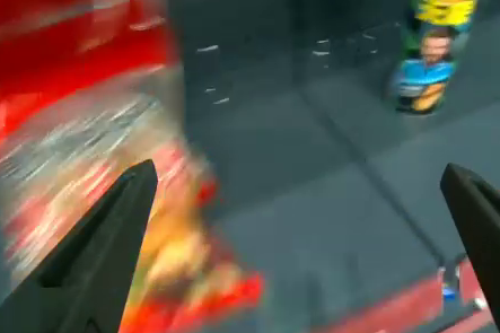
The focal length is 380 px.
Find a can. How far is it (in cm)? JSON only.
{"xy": [446, 0], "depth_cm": 33.0}
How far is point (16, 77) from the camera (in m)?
0.254
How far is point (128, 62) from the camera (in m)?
0.271
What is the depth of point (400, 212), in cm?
36.4
